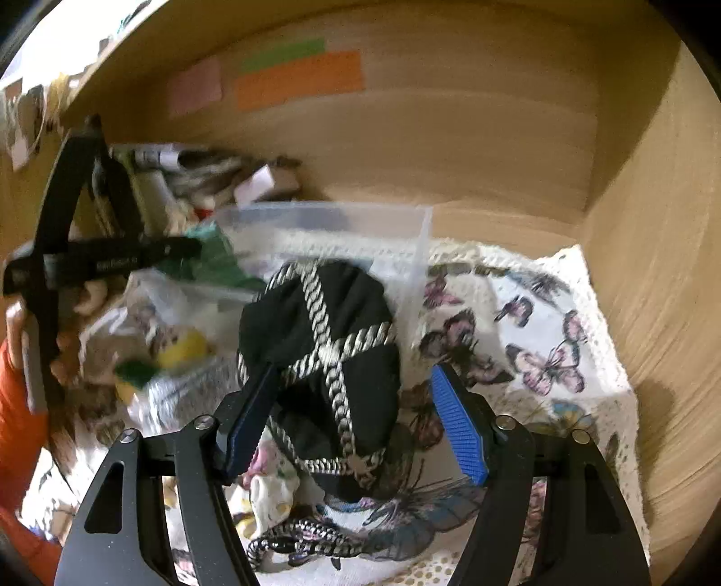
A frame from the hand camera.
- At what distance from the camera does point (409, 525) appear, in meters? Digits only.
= 0.104
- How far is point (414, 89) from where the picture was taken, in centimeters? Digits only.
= 27.3
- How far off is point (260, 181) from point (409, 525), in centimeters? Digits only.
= 40.0
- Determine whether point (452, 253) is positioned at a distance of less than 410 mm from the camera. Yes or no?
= yes
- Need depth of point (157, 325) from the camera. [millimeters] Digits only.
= 254
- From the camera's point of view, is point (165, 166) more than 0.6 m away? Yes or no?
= no
